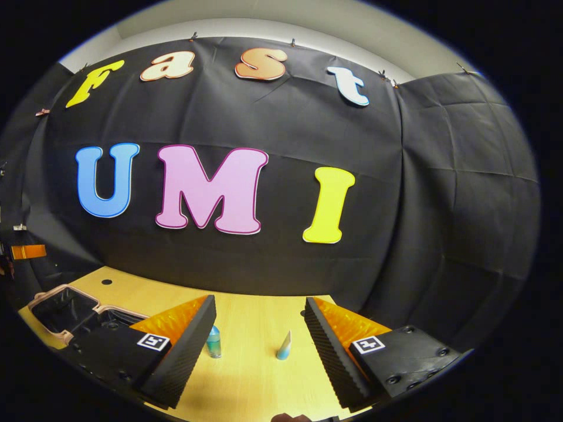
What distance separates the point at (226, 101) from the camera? 53.3 centimeters
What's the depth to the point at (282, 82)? 57.1 centimeters
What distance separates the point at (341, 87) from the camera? 61.8 centimeters
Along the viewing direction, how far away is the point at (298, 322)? 54.1 centimeters
